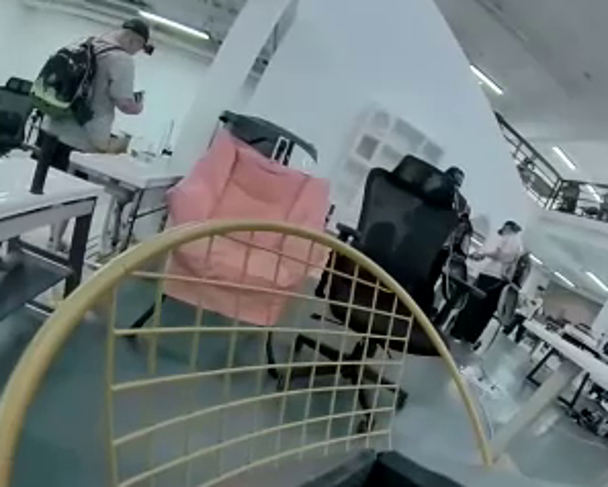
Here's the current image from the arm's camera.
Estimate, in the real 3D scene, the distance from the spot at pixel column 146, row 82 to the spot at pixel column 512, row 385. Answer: 22.3 ft.
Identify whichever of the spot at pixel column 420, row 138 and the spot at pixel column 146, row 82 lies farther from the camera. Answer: The spot at pixel column 146, row 82.
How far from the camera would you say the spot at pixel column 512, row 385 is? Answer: 8.0 ft.
